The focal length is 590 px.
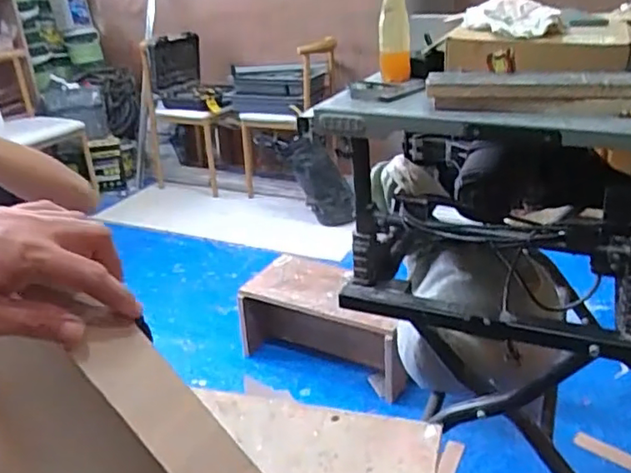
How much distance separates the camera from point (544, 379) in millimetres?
857

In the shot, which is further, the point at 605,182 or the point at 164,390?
the point at 605,182

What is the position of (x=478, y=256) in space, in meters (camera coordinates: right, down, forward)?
(0.300, 0.037, 1.077)

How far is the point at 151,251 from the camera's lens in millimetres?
2317

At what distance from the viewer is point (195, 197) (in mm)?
2785

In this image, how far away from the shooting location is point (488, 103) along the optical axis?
2.564ft

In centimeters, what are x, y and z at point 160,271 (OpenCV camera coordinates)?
(-56.3, 12.4, 220.2)

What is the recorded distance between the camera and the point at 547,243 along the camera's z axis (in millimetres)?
774

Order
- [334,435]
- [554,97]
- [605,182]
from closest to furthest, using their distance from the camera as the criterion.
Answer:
[334,435] → [554,97] → [605,182]

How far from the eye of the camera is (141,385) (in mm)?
392

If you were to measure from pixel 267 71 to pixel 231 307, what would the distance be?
111.0 centimetres

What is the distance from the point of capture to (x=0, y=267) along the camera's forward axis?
1.108ft

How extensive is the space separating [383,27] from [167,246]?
1.606 metres

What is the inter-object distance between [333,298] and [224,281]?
654 millimetres

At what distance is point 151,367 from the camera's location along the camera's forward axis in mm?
402

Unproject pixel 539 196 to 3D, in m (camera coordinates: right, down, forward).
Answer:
(0.411, -0.074, 1.059)

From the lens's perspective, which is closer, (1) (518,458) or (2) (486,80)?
(2) (486,80)

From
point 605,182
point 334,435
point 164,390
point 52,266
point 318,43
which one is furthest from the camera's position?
point 318,43

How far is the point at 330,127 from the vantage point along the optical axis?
0.864m

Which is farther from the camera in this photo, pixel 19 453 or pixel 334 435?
pixel 334 435

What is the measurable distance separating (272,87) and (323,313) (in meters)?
1.313

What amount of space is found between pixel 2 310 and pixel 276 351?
1434 millimetres

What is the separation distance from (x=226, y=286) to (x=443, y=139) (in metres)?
1.195
